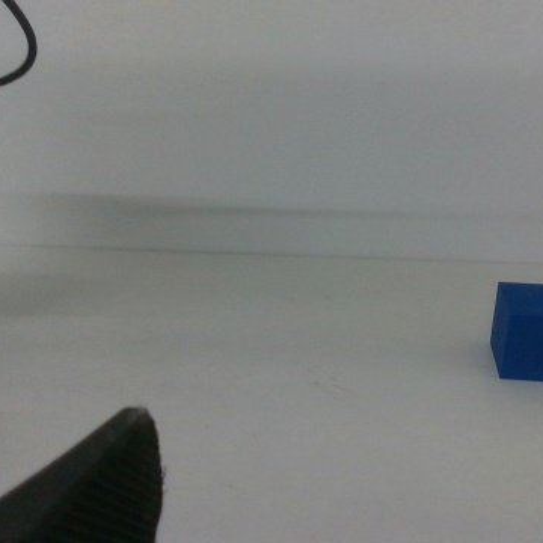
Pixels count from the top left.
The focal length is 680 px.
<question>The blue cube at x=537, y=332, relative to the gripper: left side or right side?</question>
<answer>Right.</answer>
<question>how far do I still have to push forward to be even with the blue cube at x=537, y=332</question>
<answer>0.325 metres.</answer>
